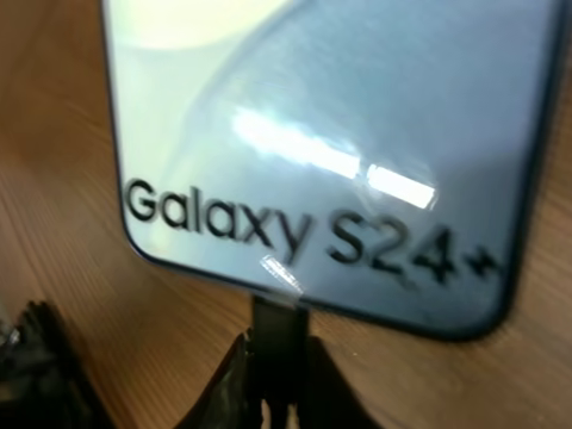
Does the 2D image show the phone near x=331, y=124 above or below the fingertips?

above

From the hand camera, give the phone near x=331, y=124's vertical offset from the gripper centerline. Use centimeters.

5.9 cm up

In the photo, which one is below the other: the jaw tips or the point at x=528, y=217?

the jaw tips

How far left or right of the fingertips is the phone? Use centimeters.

0.7 cm to the right

